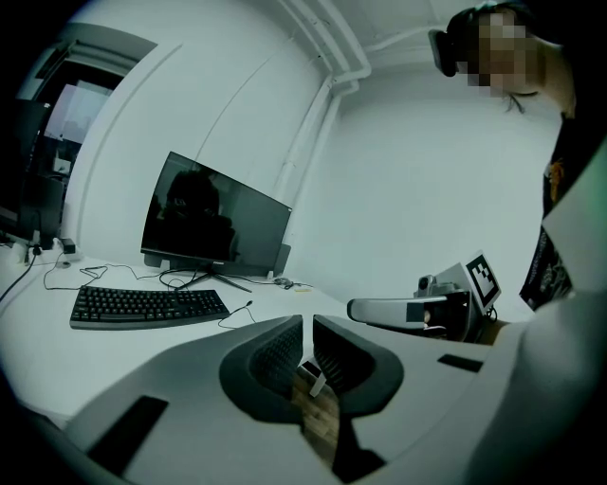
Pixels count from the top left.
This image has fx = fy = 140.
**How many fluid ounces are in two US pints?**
32 fluid ounces

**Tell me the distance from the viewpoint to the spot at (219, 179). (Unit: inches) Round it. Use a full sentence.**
Seen from the camera, the spot at (219, 179) lies at a depth of 19 inches.

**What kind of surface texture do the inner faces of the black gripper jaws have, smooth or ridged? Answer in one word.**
Ridged

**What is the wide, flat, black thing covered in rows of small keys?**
A computer keyboard

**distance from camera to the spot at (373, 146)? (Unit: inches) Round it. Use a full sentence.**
The estimated depth of the spot at (373, 146) from the camera is 40 inches.

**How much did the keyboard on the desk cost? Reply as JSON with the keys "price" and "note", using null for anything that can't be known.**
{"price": null, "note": "The photo doesn't show what it cost."}

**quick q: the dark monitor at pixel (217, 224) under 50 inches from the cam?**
yes

